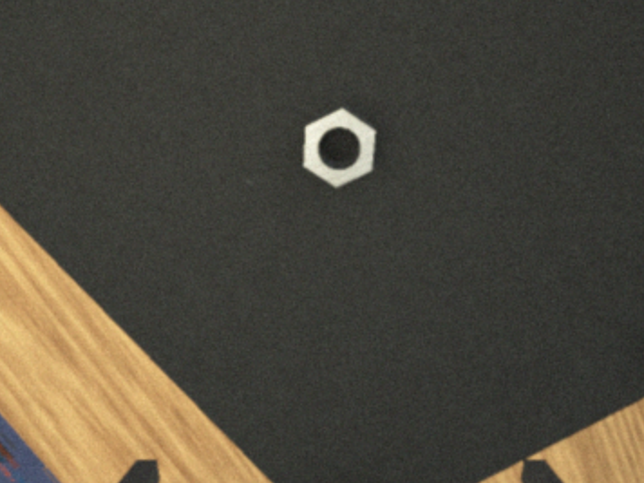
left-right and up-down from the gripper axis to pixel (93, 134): Left: 144mm / up: 6mm.
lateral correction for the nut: Right: 10mm.
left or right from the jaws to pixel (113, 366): Left.
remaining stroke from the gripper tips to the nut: 269mm.
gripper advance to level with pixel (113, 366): 284mm.
